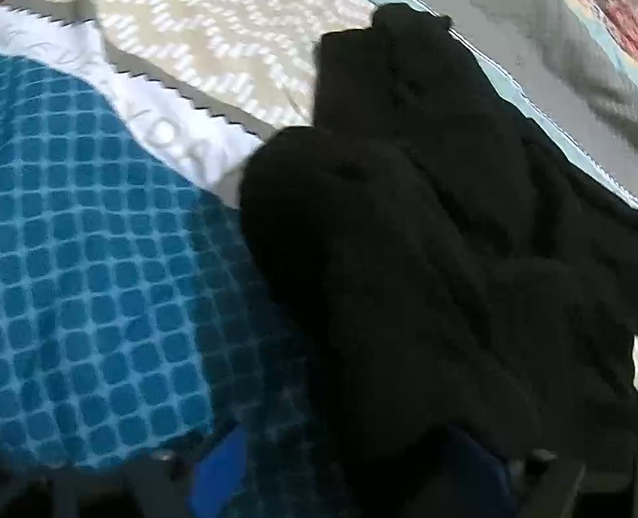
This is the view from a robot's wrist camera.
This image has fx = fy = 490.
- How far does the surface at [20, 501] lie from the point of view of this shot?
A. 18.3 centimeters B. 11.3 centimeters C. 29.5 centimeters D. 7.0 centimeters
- D.
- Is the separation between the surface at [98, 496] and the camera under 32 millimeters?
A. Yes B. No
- B.
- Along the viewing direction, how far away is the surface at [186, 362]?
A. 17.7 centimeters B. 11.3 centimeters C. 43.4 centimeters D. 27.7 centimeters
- A.
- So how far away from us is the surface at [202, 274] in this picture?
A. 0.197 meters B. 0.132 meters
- A.
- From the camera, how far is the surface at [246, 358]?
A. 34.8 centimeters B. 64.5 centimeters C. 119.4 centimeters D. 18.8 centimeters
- D.
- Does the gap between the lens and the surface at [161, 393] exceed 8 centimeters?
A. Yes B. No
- A.
